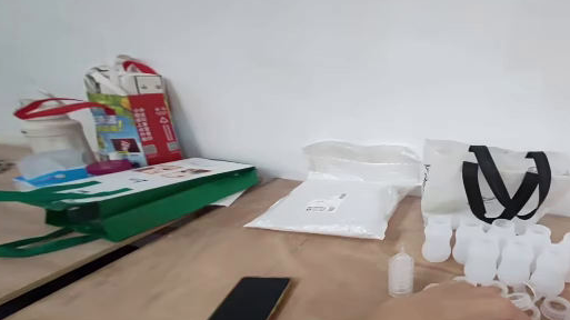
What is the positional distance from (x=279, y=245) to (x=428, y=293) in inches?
16.98

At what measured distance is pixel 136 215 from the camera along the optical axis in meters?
0.831

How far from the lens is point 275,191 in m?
0.928

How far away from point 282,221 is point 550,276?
507 mm

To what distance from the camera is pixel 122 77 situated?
1.026 metres

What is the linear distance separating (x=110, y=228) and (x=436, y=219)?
0.579 m

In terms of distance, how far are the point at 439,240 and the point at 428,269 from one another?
64 millimetres

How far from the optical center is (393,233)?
2.230 feet

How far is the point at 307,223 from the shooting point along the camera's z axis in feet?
2.397

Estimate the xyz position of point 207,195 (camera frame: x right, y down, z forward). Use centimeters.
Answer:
(-15.3, 10.6, 92.6)

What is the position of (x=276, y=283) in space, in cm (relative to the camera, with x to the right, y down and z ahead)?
(-0.9, 25.1, 59.7)

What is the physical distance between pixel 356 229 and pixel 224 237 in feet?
0.841

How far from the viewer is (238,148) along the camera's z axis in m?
1.057

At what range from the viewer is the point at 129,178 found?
92.8 centimetres

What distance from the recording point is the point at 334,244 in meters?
0.676

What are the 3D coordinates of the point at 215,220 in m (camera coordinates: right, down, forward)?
(-0.127, 0.165, 0.854)

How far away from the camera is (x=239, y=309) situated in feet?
1.842

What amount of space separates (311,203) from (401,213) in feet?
0.637
